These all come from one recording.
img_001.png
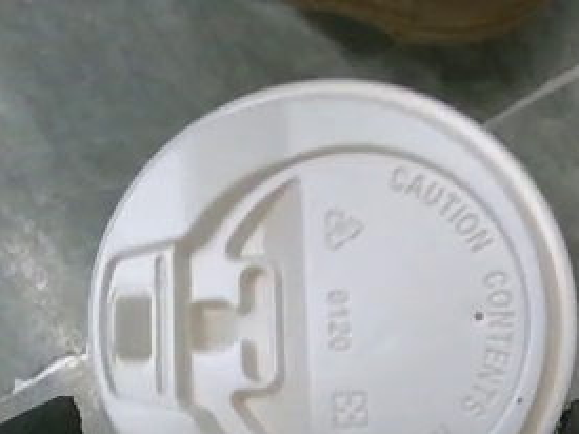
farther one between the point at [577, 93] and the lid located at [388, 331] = The point at [577, 93].
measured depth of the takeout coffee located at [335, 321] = 5.6 in.
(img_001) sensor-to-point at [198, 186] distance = 5.8 in.
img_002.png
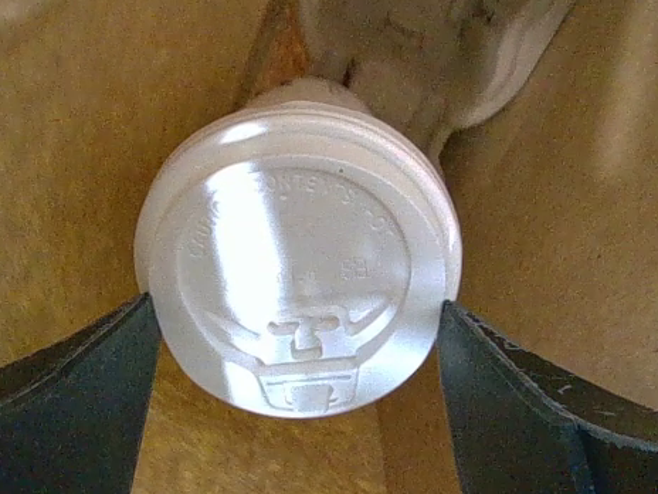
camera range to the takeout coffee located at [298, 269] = 5.5 in.
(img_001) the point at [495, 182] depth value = 5.8 in.
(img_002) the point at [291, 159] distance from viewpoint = 5.0 in.
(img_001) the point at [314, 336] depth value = 5.6 in.
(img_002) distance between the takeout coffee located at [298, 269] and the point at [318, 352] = 1.0 in.
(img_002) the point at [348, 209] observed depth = 5.3 in.
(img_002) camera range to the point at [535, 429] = 3.1 in.
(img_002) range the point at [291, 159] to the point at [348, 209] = 0.7 in.
